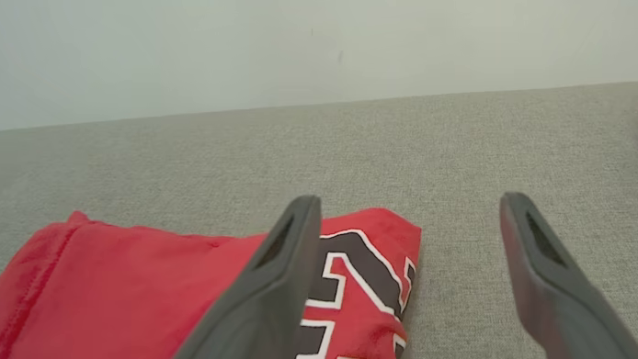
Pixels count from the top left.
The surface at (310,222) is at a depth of 0.103 meters.
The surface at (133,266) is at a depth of 0.254 meters.
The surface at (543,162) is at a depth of 0.296 meters.
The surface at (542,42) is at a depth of 0.567 meters.
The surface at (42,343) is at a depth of 0.231 meters.
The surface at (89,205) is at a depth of 0.379 meters.
